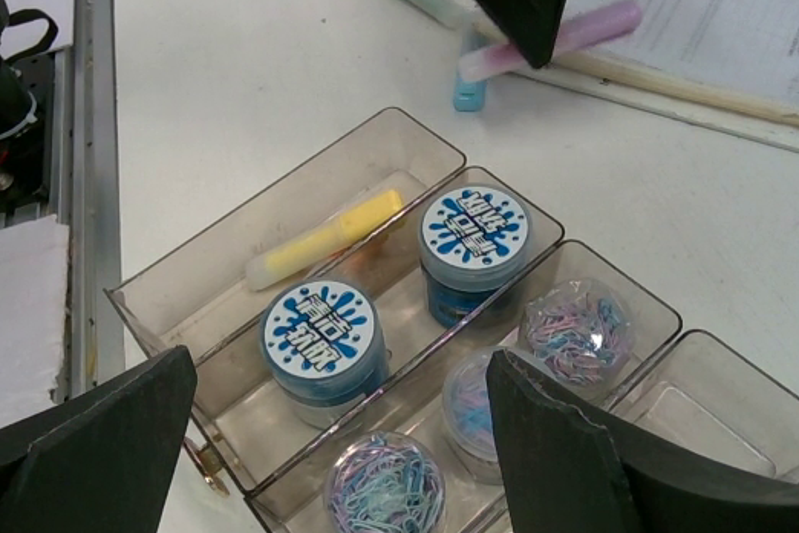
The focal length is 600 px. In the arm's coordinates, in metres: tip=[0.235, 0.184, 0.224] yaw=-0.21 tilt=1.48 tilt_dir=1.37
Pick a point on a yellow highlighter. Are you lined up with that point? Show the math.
Yellow highlighter: pixel (280, 262)
Going straight down, the gripper lands at: (385, 521)
Offset right in the picture ~ -0.072 m
Offset up in the picture ~ 0.180 m
Picture right, in the arm's axes = (cos(yaw), sin(yaw)) = (cos(-0.21), sin(-0.21)) = (0.978, -0.208)
Picture up, in the arm's axes = (-sin(yaw), cos(yaw)) = (0.208, 0.978)
Move = offset right * picture right + offset up * picture up = -0.072 * (0.978, -0.208) + 0.180 * (0.208, 0.978) = (-0.033, 0.191) m
Target = tip + move = (0.235, 0.184) + (-0.033, 0.191) = (0.202, 0.375) m
Distance to move = sqrt((-0.033)**2 + 0.191**2) = 0.194 m
Lined up (within 0.02 m)? 0.194 >= 0.02, so no
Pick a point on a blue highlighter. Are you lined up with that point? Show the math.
Blue highlighter: pixel (467, 94)
Going straight down, the gripper lands at: (385, 521)
Offset right in the picture ~ 0.069 m
Offset up in the picture ~ 0.330 m
Picture right, in the arm's axes = (cos(yaw), sin(yaw)) = (cos(-0.21), sin(-0.21)) = (0.978, -0.208)
Picture up, in the arm's axes = (-sin(yaw), cos(yaw)) = (0.208, 0.978)
Move = offset right * picture right + offset up * picture up = 0.069 * (0.978, -0.208) + 0.330 * (0.208, 0.978) = (0.136, 0.308) m
Target = tip + move = (0.235, 0.184) + (0.136, 0.308) = (0.371, 0.492) m
Distance to move = sqrt(0.136**2 + 0.308**2) = 0.337 m
Lined up (within 0.02 m)? 0.337 >= 0.02, so no
